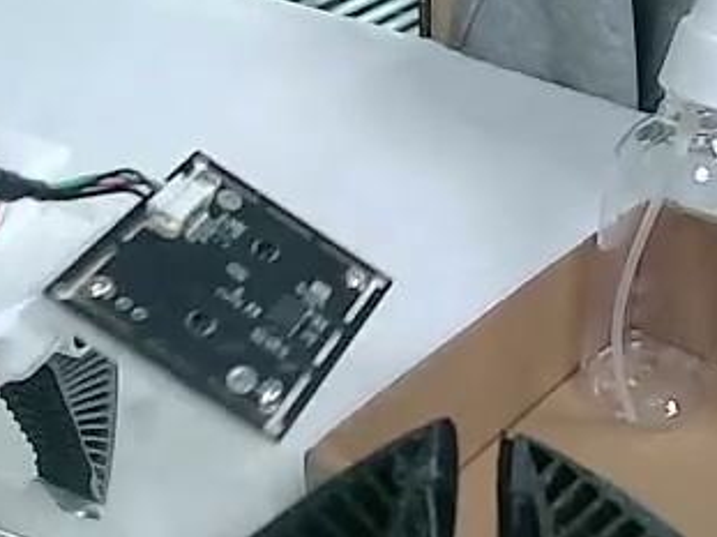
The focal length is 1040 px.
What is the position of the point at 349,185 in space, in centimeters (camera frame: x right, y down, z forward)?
(-0.4, -3.7, 47.1)

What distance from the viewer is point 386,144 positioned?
0.50 metres

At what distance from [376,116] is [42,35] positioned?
18.1 cm

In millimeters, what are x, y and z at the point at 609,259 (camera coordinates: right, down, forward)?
(75, -3, 306)

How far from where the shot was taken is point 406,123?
20.57 inches

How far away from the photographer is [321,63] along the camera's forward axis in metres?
0.57

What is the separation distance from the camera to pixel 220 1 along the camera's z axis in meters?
0.63

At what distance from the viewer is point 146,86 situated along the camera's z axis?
54.0cm

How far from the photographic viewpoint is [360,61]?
0.57m

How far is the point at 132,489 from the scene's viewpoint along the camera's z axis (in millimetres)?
316

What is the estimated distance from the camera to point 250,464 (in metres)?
0.33

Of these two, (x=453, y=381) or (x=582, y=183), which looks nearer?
(x=453, y=381)

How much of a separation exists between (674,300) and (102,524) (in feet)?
0.58

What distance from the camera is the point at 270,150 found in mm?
491

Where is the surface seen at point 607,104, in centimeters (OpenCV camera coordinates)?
(13.1, -8.8, 54.4)

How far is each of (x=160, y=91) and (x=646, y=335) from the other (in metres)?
0.31

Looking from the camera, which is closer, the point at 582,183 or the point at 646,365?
the point at 646,365

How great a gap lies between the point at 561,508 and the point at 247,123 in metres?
0.41

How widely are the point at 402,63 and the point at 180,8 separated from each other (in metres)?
0.13

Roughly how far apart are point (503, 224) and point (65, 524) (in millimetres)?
220

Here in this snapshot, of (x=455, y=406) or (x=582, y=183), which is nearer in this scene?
(x=455, y=406)
